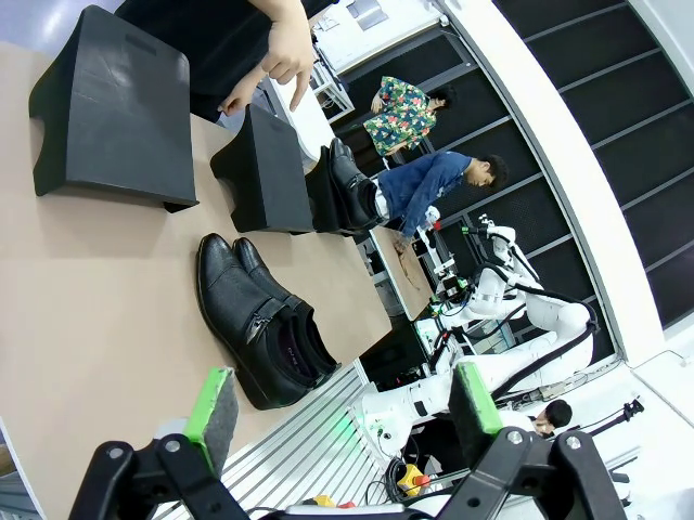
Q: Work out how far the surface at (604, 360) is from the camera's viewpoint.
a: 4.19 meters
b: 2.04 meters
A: a: 4.19 meters
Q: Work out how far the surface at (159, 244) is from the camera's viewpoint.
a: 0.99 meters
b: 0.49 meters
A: b: 0.49 meters
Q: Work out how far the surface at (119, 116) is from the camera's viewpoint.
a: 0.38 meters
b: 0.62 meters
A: a: 0.38 meters
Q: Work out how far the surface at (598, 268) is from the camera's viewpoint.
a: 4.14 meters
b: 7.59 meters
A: a: 4.14 meters
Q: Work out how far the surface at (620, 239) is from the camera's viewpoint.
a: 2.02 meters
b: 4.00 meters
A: b: 4.00 meters
